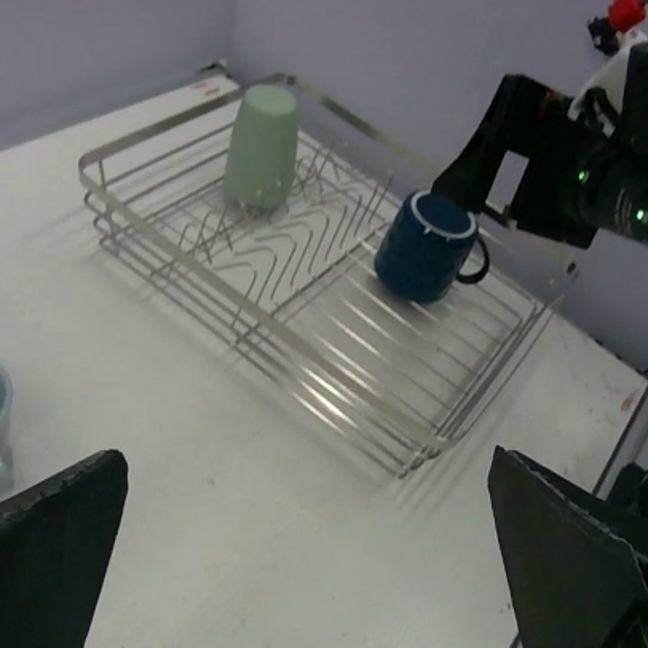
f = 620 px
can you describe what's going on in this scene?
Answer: a metal wire dish rack sits on a white table against a pale purplish wall, holding a pale green cup and a dark blue mug. a black robot gripper reaches in from the right at the mug, and two dark gripper fingers show at the bottom corners. part of a light bluish object is just visible at the left edge.
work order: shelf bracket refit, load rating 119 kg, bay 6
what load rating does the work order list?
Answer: the work order lists a load rating of 119 kg.
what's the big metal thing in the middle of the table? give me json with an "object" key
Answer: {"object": "wire dish rack"}
Let me know the length of the pale green cup near x=259, y=144. Round it. Write numbers in words.
Answer: Thirteen centimetres
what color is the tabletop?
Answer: white
Find the true width of the pale green cup near x=259, y=144. Round it. Write numbers in words.
Answer: Seven centimetres
